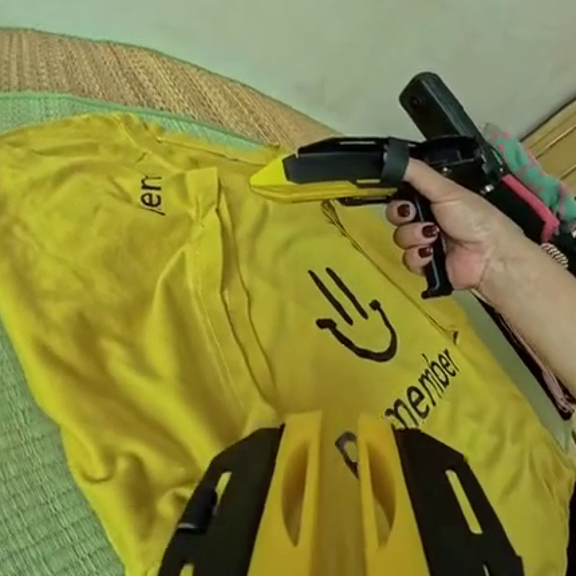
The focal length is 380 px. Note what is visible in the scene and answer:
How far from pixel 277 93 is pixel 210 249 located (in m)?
0.618

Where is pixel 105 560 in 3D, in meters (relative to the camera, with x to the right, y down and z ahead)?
(-0.080, 0.102, 0.118)

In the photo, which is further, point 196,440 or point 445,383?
point 445,383

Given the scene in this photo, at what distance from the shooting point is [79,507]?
5.08 inches

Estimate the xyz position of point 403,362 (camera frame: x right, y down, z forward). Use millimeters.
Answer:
(110, 67, 346)

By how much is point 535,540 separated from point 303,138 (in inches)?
27.81

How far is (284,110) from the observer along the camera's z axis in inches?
29.41

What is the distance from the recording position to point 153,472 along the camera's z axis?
14.8 centimetres

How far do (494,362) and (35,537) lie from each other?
0.597 m

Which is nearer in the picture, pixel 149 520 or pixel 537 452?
pixel 149 520

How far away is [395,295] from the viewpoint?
0.448 m

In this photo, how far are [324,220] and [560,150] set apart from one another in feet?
4.435

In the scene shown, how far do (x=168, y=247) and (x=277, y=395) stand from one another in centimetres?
12.6

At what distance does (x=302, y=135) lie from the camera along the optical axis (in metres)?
0.694

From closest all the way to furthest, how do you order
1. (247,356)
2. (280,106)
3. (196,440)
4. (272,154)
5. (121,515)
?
(121,515)
(196,440)
(247,356)
(272,154)
(280,106)

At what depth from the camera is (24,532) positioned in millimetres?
109

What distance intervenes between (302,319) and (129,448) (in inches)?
6.77

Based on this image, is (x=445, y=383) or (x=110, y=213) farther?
(x=445, y=383)

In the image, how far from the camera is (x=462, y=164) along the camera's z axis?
0.256m

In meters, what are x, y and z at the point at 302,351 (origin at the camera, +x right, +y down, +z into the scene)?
(0.010, 0.044, 0.267)

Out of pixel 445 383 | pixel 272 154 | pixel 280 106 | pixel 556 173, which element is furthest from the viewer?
pixel 556 173

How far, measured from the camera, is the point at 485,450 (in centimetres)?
33.1

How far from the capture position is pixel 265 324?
264 millimetres
